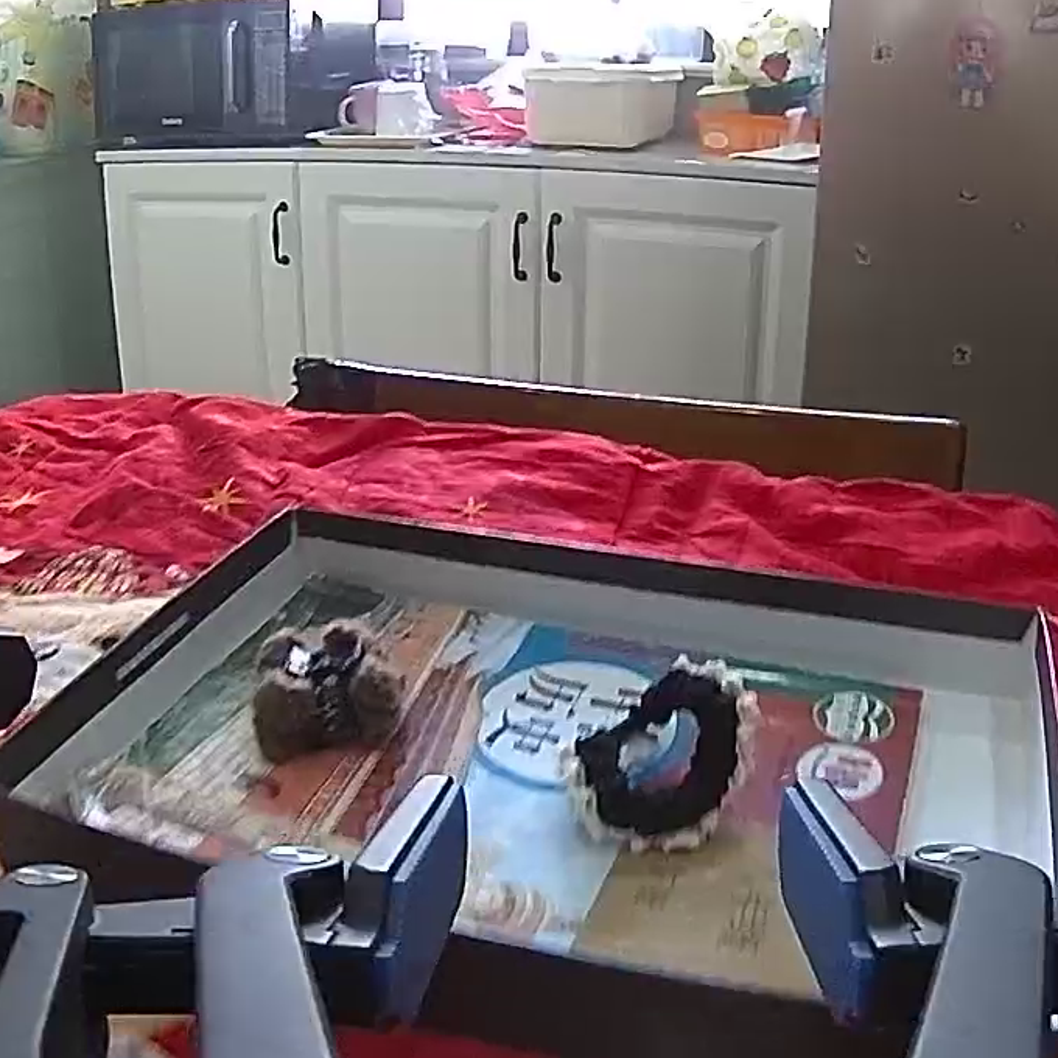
(1) Depth reading at the brown furry hair clip located at (319, 696)?
Solution: about 38.7 cm
(2) Could you estimate how far the black scrunchie located at (682, 690) is from the camera?
Solution: about 38.4 cm
(3) Judging by the image, how wide do you think the black scrunchie located at (682, 690) is?
Solution: about 5.8 cm
